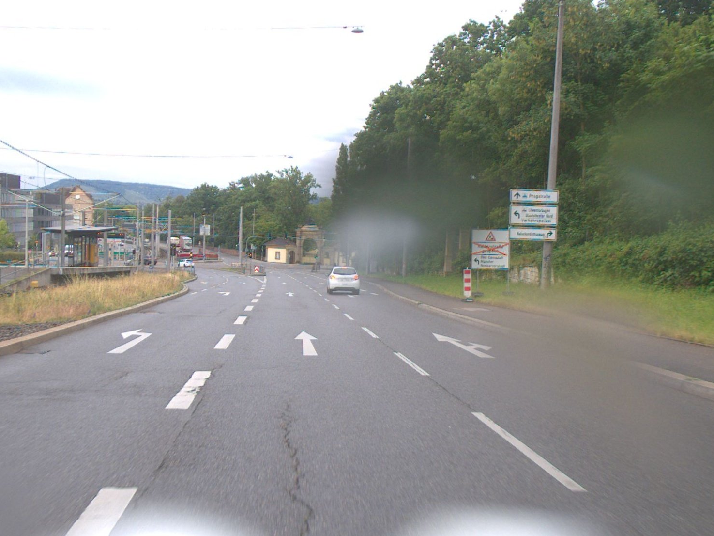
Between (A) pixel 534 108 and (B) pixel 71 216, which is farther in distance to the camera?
(B) pixel 71 216

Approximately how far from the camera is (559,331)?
58.8ft

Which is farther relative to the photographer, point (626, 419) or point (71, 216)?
point (71, 216)

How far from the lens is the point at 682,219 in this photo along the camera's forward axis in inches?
1113

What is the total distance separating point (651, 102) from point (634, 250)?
6.47 metres

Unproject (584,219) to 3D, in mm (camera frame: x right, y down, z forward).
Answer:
(10711, -2158, 37383)

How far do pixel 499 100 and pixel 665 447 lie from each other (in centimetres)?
4349

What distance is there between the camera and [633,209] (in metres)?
30.7

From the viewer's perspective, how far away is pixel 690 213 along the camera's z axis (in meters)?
27.8

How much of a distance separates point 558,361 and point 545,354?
118 centimetres

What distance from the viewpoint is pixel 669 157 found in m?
30.4

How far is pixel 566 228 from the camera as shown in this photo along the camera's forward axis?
39.2 metres

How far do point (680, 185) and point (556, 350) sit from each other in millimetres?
17690

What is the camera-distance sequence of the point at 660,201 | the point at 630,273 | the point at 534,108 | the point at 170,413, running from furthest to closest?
the point at 534,108
the point at 660,201
the point at 630,273
the point at 170,413

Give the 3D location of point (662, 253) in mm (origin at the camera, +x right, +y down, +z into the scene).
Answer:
(10018, -458, 26122)

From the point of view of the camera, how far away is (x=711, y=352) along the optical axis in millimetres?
13590

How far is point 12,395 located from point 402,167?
69217 mm

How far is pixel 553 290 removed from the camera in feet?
100

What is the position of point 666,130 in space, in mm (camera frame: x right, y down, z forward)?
(12460, -5292, 32006)

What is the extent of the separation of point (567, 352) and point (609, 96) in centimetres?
2932

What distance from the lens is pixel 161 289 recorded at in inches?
1507

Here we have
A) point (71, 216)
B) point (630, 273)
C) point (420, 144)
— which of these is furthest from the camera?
point (420, 144)

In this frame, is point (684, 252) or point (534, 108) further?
point (534, 108)
